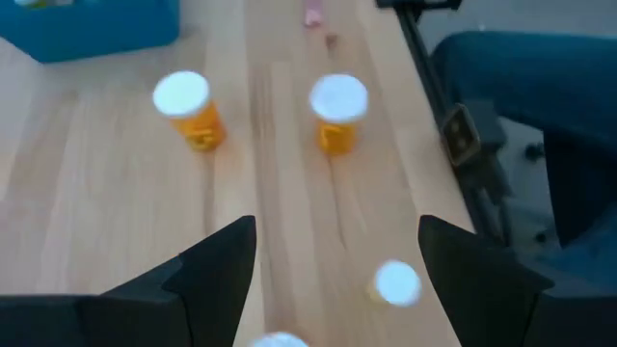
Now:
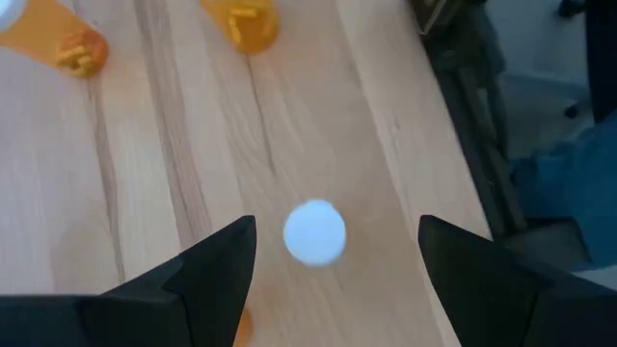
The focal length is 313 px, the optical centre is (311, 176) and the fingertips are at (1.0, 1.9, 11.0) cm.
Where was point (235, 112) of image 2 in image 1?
[317, 192]
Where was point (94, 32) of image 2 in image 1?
[219, 121]
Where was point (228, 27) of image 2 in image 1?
[320, 136]
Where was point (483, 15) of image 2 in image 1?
[496, 159]
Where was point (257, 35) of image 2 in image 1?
[339, 144]
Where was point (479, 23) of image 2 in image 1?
[494, 165]
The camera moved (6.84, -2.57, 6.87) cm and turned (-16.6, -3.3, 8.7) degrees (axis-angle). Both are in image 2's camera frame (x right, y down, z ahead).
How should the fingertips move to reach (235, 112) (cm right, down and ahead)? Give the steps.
In image 1: (317, 192)
Lens distortion: small
Without the rotation = (317, 192) rotated by (16.6, 3.3, -8.7) degrees = (331, 98)
Disparity in x = 331 − 235 = 96 px
Pixels from centre = 331 − 311 = 20 px
Depth = (focal length × move right − pixels from centre × move ahead) ÷ disparity = (313 × 6.84 − 20 × 6.87) ÷ 96 = (2140.92 − 137.4) ÷ 96 = 2003.52 ÷ 96 = 20.9 cm
Right of the camera = (x − centre x) × depth ÷ focal length = (235 − 311) × 20.9 ÷ 313 = -5.1 cm
Down from the camera = (y − centre y) × depth ÷ focal length = (112 − 176) × 20.9 ÷ 313 = -4.3 cm
From the fingertips = (right, down, depth) − fingertips = (-5.1, -4.3, 20.9) − (1.0, 1.9, 11.0) = (-6.1, -6.2, 9.9) cm
Between the fingers? no
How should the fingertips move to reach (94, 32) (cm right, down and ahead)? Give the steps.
In image 1: (219, 121)
Lens distortion: small
Without the rotation = (219, 121) rotated by (16.6, 3.3, -8.7) degrees = (216, 37)
Disparity in x = 216 − 94 = 122 px
Pixels from centre = 216 − 311 = -95 px
Depth = (focal length × move right − pixels from centre × move ahead) ÷ disparity = (313 × 6.84 − (-95) × 6.87) ÷ 122 = (2140.92 − (-652.65)) ÷ 122 = 2793.57 ÷ 122 = 22.9 cm
Right of the camera ≈ -16.0 cm
Down from the camera ≈ -10.7 cm
From the fingertips = (right, down, depth) − fingertips = (-16.0, -10.7, 22.9) − (1.0, 1.9, 11.0) = (-17.0, -12.6, 11.9) cm
Between the fingers? no
